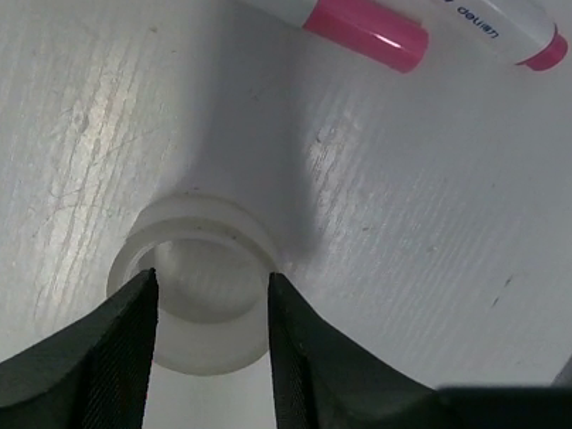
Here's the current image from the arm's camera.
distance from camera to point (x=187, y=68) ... 14.5 cm
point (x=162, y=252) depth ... 16.3 cm
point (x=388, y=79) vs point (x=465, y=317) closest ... Point (x=388, y=79)
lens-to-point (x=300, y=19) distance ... 13.9 cm
